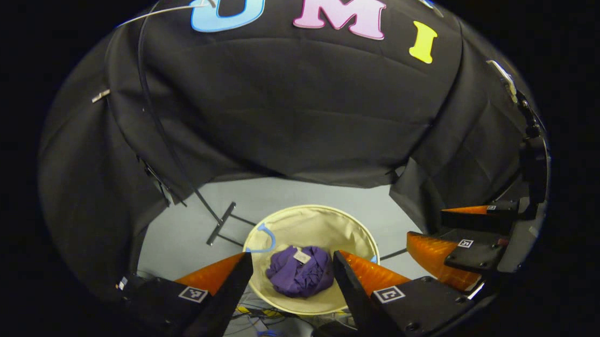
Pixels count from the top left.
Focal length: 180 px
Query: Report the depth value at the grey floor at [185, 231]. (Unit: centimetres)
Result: 76.1
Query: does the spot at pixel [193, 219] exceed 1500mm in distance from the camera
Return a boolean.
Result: false
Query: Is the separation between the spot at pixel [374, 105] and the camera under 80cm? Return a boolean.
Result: true
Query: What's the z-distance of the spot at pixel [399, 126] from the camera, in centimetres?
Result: 71.6
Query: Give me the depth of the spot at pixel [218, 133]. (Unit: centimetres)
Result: 68.1
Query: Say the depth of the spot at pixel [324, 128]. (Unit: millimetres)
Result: 716
